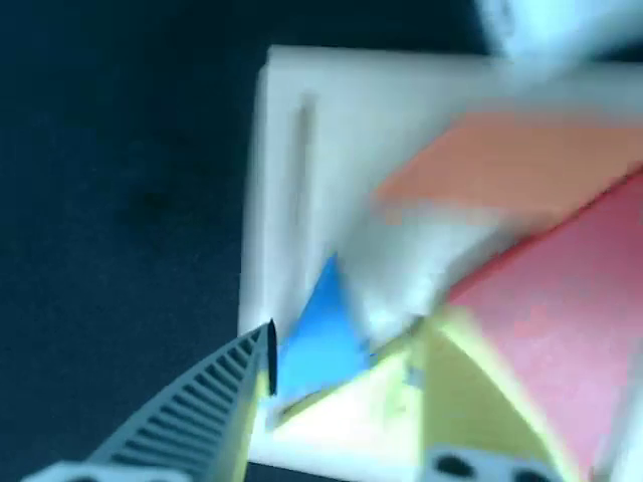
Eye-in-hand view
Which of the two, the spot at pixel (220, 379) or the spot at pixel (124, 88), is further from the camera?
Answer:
The spot at pixel (124, 88).
